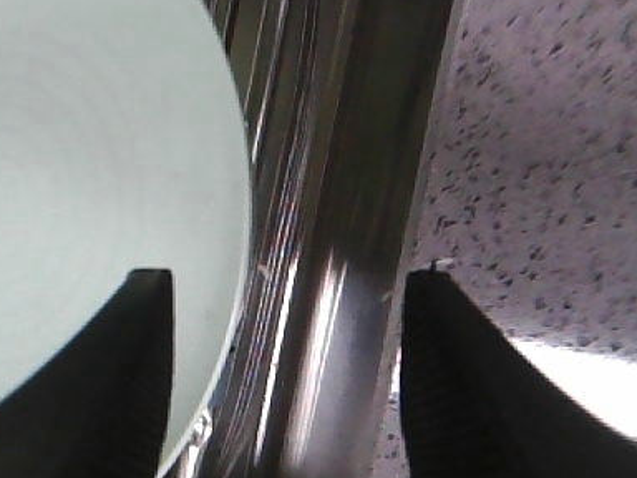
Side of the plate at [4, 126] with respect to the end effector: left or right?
Left.
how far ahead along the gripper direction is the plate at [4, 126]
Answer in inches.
4.7 in.
